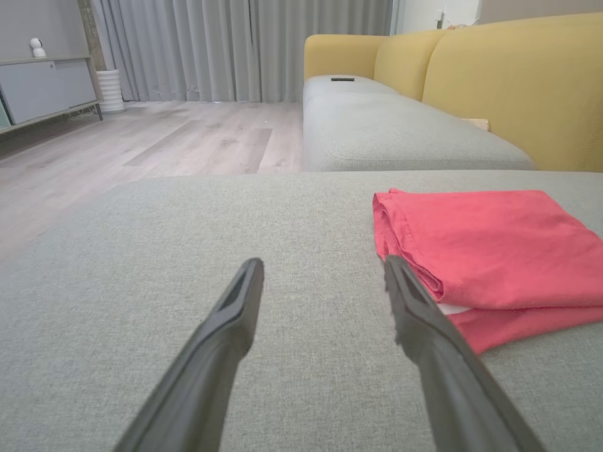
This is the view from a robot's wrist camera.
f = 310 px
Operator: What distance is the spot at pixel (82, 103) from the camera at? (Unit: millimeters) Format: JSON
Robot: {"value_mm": 2488}
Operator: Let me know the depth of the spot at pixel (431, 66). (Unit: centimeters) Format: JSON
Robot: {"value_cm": 154.5}
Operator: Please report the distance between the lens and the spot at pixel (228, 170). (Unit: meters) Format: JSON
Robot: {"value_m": 1.628}
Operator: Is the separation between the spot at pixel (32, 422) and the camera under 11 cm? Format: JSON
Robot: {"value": false}
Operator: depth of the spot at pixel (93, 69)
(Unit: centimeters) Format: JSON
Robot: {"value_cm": 259.1}
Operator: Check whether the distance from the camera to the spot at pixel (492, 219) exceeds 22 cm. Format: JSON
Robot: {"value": true}
